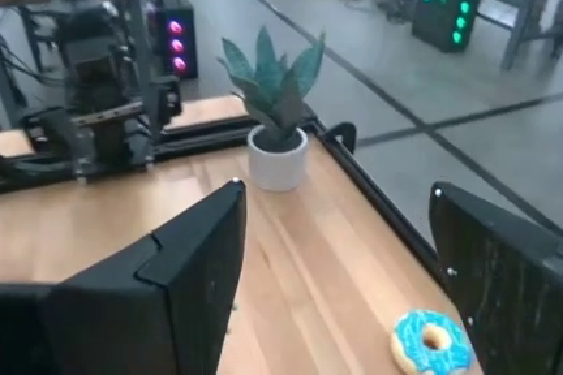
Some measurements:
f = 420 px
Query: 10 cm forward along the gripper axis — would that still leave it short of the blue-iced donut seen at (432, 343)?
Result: yes
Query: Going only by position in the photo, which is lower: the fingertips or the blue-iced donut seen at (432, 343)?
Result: In the photo, the blue-iced donut seen at (432, 343) appears lower than the fingertips.
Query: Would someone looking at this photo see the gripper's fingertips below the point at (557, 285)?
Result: No.
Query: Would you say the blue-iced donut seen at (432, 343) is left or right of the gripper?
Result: From what I can see, right.
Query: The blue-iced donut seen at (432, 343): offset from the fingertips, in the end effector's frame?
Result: It's 14.0 cm right, 31.7 cm down and 25.7 cm forward in the gripper's frame.
